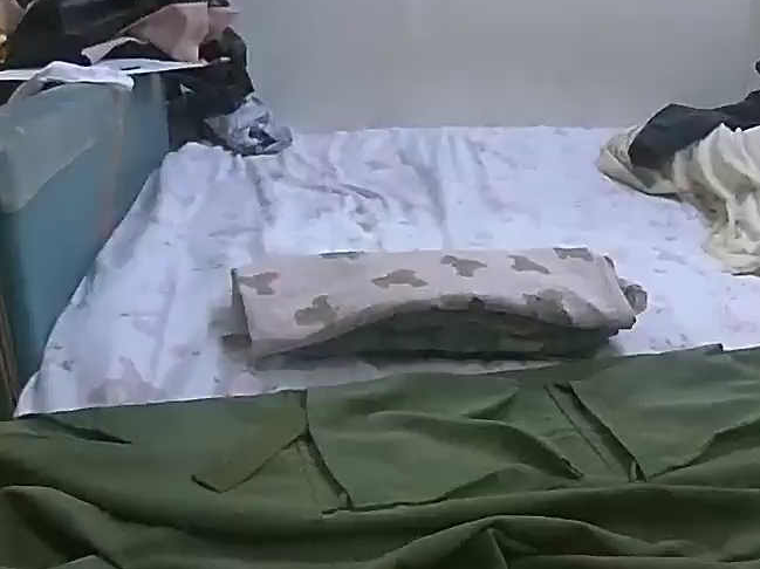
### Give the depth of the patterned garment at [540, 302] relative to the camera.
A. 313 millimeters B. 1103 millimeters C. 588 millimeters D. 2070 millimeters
C

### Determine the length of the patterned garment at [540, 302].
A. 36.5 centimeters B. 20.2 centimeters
A

